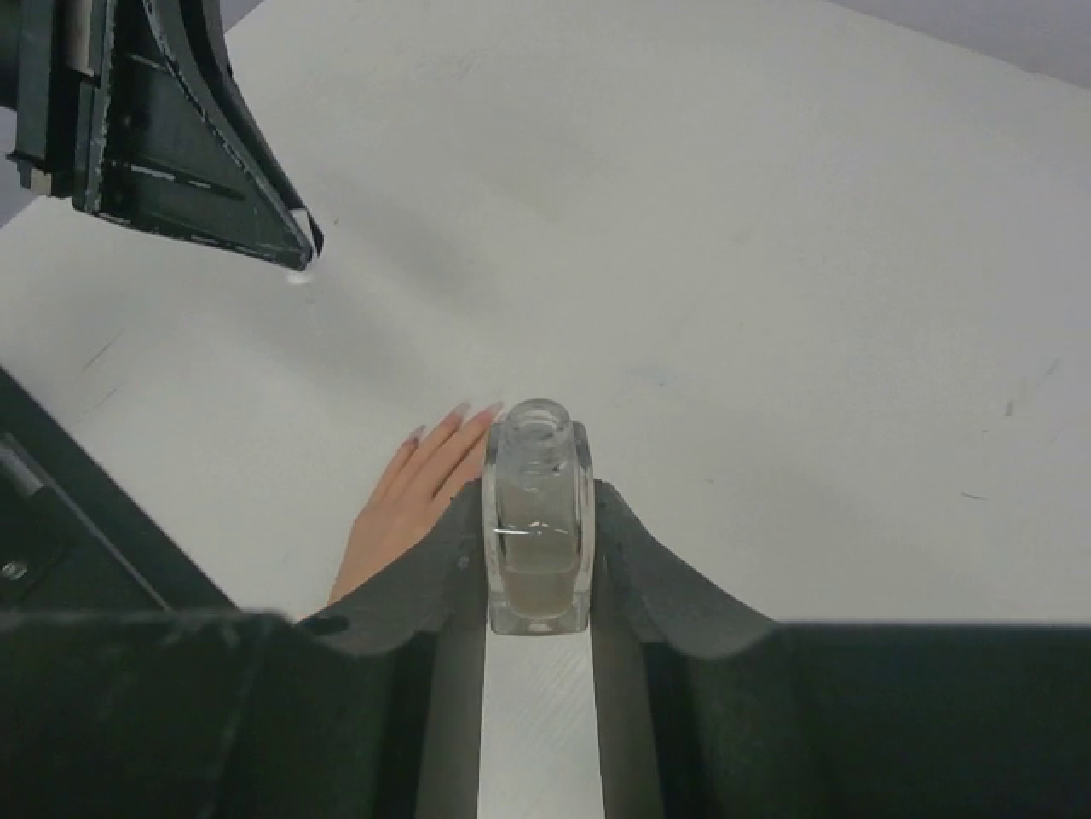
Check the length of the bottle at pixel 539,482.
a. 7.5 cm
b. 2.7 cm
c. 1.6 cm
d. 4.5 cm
d.

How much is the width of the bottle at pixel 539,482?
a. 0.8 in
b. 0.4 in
a.

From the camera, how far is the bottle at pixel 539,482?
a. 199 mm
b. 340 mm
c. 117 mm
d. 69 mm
c.

